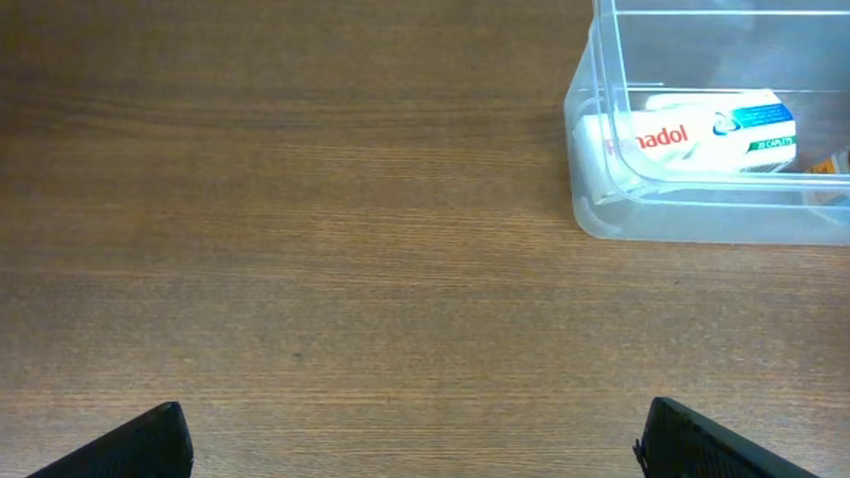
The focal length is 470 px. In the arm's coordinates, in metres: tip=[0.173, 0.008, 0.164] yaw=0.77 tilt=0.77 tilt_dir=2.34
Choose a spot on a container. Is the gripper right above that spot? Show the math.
Container: pixel (791, 48)
Where the gripper would land: (419, 418)
Gap right in the picture ≈ 0.254 m
Gap up in the picture ≈ 0.242 m
Picture right, in the arm's axes = (cos(yaw), sin(yaw)) = (cos(0.77), sin(0.77)) = (0.718, 0.696)
Picture up, in the arm's axes = (-sin(yaw), cos(yaw)) = (-0.696, 0.718)
Move = gap right × picture right + gap up × picture up = 0.254 × (0.718, 0.696) + 0.242 × (-0.696, 0.718) = (0.014, 0.351) m
Target = tip + move = (0.173, 0.008) + (0.014, 0.351) = (0.187, 0.359) m
Distance to move = √(0.014² + 0.351²) = 0.351 m
Lined up (within 0.02 m)? 0.351 ≥ 0.02, so no
